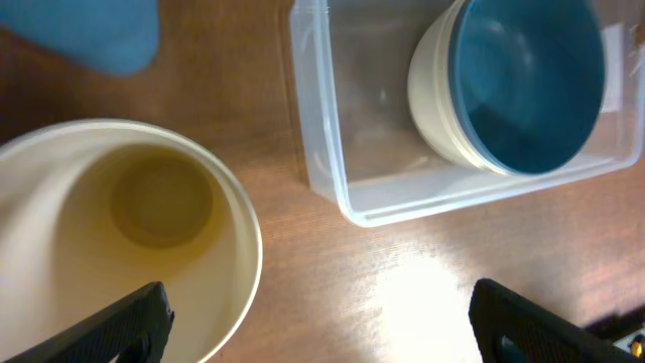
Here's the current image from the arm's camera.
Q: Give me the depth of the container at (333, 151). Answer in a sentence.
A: The depth is 209mm.
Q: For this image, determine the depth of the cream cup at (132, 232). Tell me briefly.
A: Maybe 246mm.
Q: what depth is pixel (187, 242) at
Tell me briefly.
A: Roughly 261mm from the viewpoint.
